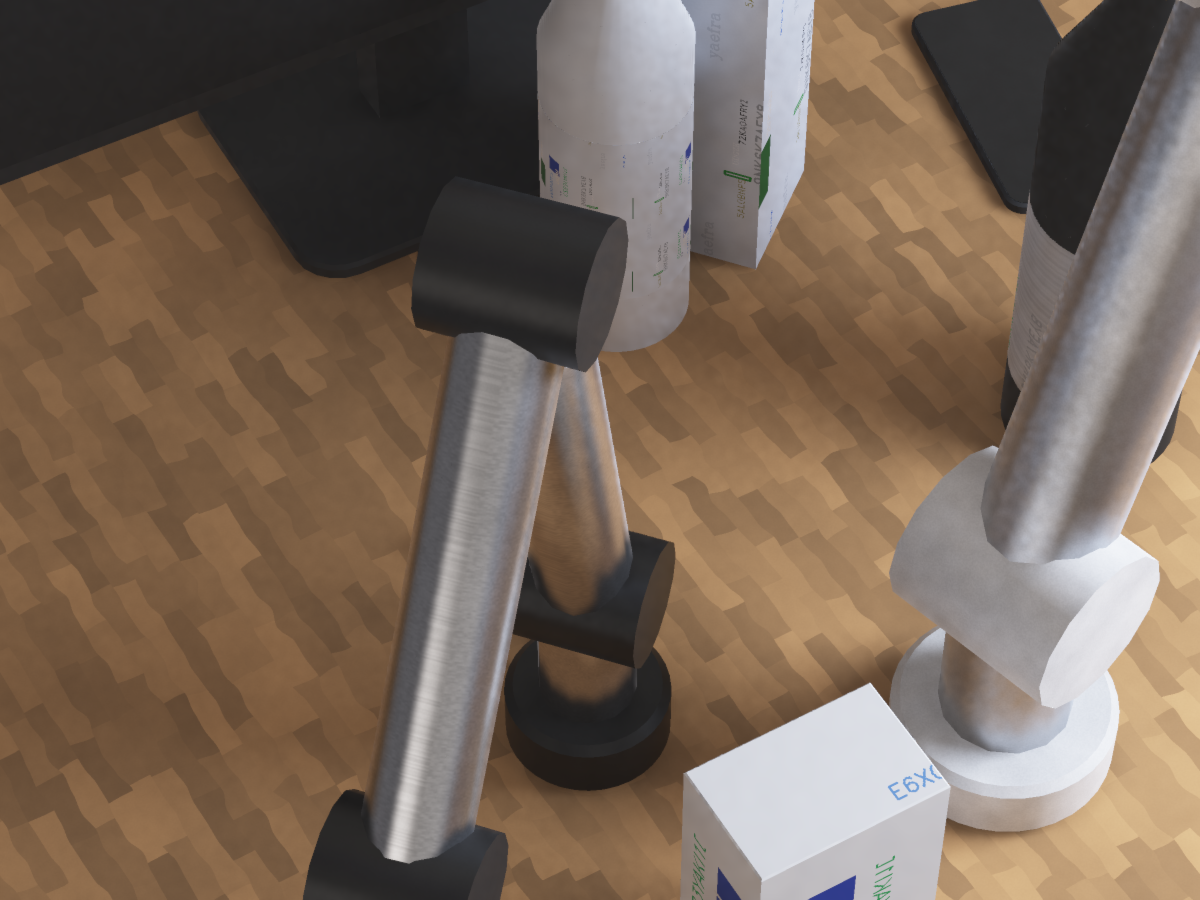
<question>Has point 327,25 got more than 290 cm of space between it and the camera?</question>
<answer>No.</answer>
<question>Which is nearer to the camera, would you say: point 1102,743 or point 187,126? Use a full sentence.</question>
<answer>From the camera's viewpoint, the closer of point 1102,743 and point 187,126 is point 1102,743.</answer>
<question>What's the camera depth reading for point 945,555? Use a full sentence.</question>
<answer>Along the camera's viewing axis, point 945,555 is 145 cm out.</answer>
